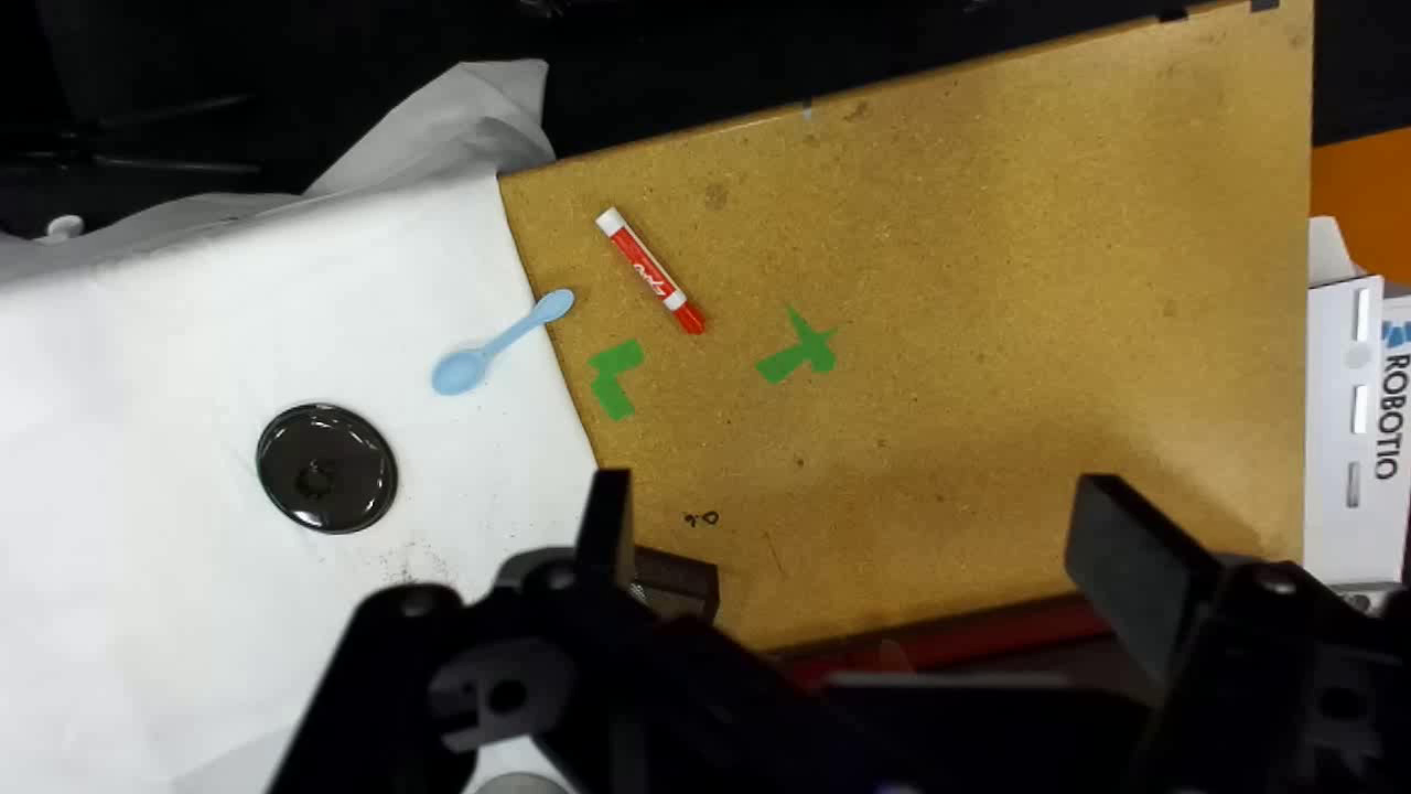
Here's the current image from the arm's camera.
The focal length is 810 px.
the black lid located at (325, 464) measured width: 12.2 cm
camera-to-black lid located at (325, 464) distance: 70.2 cm
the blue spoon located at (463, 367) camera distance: 67.8 cm
